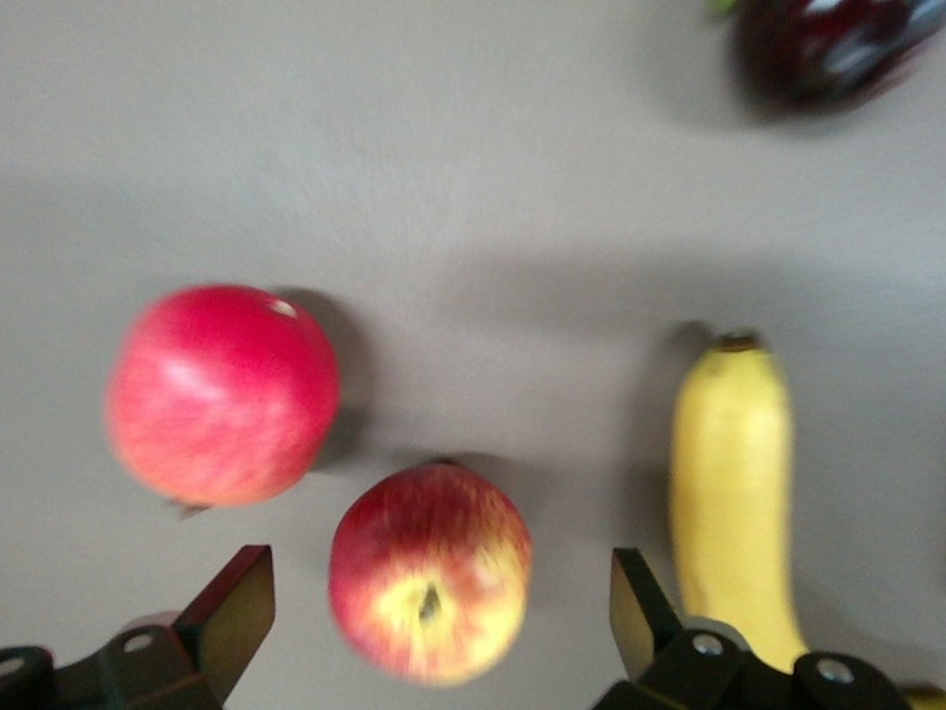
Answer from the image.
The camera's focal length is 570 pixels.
Told to pick the object farther left in the photo, which should the robot choose: the red pomegranate or the apple?
Answer: The red pomegranate.
With y growing downward, would a filter keeping objects whose y is greater than the y of the apple keep the red pomegranate?
Answer: No.
Which way would a fan aimed from the red pomegranate at the apple push the air, left or right as seen by the camera?
Answer: Right.
